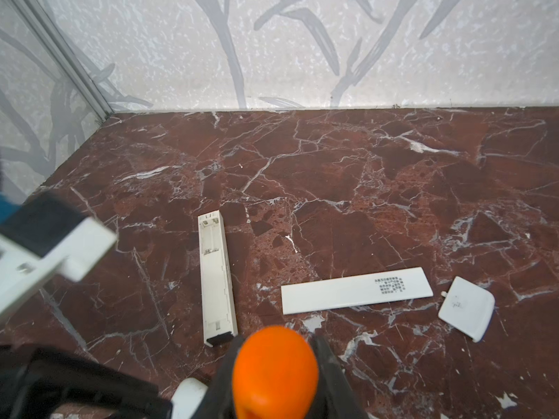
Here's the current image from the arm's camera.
Input: Estimate the depth separation of the small cover seen at (466, 308) relative to the spot at (82, 218). Roughly is fine.
Output: It's 85 mm deeper.
Input: Depth estimate for the spot at (457, 279), please. Roughly is fine.
Output: Looks like 241 mm.
Input: Of the slim white remote seen at (215, 283) and the spot at (109, 150), which sits deeper in the scene?
Output: The spot at (109, 150) sits farther back.
Input: What's the depth to the long cover seen at (355, 290)? Roughly is fine.
Output: About 249 mm from the camera.
Input: Say the depth of the spot at (194, 384). Roughly is fine.
Output: Somewhere near 210 mm.
